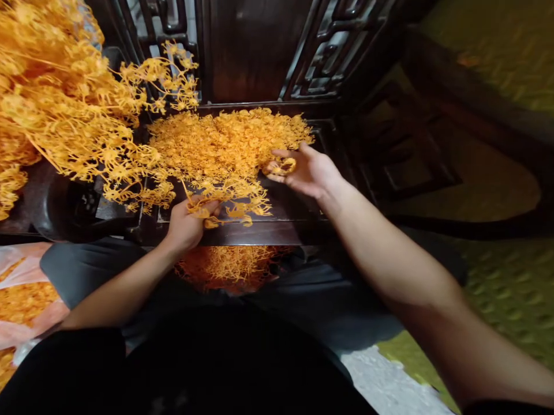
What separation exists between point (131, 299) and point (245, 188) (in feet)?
0.953

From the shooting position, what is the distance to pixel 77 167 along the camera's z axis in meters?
0.123

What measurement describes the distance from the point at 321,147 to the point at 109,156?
578 mm

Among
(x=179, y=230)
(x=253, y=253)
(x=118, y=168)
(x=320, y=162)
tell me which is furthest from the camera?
(x=253, y=253)

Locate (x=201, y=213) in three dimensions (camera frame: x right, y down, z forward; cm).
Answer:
(-10.5, 1.3, 24.5)

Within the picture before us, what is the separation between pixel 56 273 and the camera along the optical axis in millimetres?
199

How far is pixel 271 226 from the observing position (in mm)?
456

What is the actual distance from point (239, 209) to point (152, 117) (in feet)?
1.571

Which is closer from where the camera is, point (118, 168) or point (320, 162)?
point (118, 168)

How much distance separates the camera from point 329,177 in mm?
348

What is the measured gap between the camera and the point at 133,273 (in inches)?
8.38

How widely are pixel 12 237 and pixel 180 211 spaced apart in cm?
60.1

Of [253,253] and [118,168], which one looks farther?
[253,253]

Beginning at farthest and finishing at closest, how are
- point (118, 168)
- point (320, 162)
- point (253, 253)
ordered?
point (253, 253), point (320, 162), point (118, 168)

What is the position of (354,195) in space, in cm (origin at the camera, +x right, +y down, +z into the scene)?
(10.8, -2.3, 34.4)

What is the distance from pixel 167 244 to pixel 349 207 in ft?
0.949

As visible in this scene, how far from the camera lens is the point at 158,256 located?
0.748 feet

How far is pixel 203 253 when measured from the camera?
53.7 centimetres

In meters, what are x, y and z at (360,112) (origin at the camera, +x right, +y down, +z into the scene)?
(0.187, -0.308, 0.561)

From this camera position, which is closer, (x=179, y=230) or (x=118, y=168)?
(x=118, y=168)

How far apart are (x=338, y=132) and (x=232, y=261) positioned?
0.582 m

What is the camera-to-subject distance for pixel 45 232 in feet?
0.434

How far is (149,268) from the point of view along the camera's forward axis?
8.76 inches
